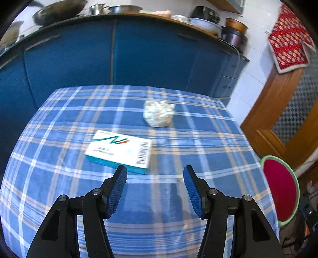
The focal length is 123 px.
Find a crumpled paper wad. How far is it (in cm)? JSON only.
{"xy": [158, 115], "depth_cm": 20.0}
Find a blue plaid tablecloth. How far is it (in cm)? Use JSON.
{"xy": [59, 123], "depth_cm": 20.0}
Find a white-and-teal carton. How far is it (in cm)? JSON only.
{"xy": [120, 152], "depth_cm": 16.1}
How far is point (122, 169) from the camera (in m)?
0.107
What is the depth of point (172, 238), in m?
0.108
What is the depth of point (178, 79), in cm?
66.2
